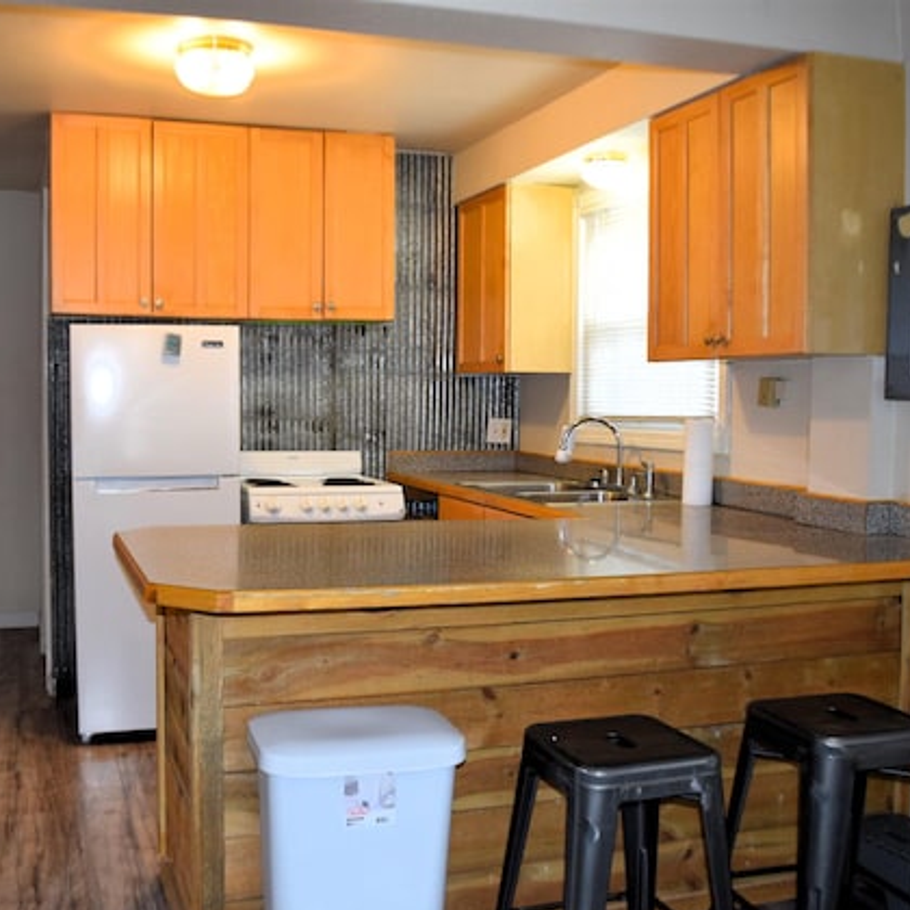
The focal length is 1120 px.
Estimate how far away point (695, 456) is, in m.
3.627
